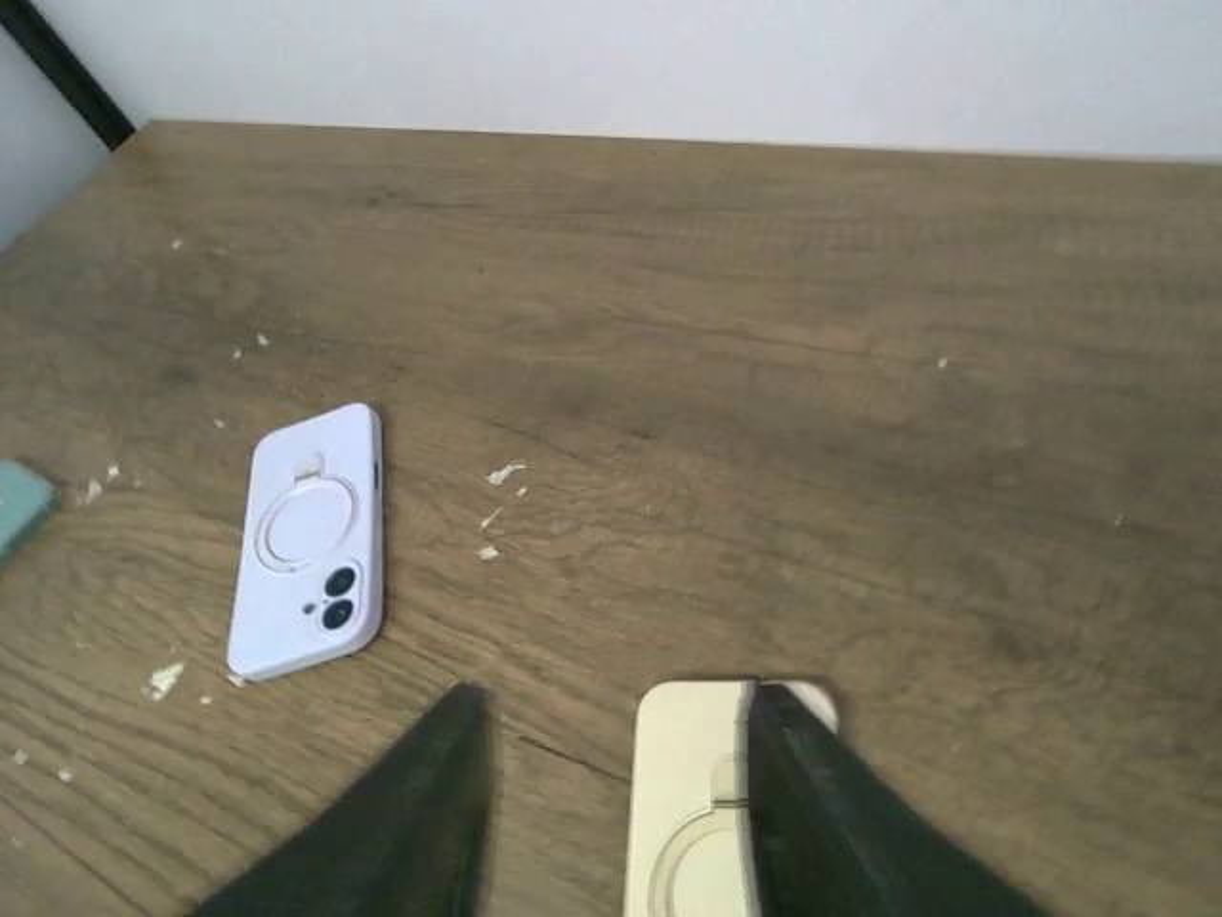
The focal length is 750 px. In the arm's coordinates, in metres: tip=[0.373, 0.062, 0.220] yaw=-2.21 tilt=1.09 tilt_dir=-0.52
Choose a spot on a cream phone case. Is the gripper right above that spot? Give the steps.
Cream phone case: pixel (690, 849)
Spot straight below the gripper: (745, 905)
Gap right in the picture ≈ -0.018 m
Gap up in the picture ≈ 0.018 m
Picture right, in the arm's axes = (cos(yaw), sin(yaw)) = (cos(-2.21), sin(-2.21)) = (-0.597, -0.803)
Picture up, in the arm's axes = (-sin(yaw), cos(yaw)) = (0.803, -0.597)
Move = gap right × picture right + gap up × picture up = -0.018 × (-0.597, -0.803) + 0.018 × (0.803, -0.597) = (0.025, 0.004) m
Target = tip + move = (0.373, 0.062) + (0.025, 0.004) = (0.398, 0.066) m
Length of the move = √(0.025² + 0.004²) = 0.025 m
Lined up (within 0.02 m)? 0.025 ≥ 0.02, so no
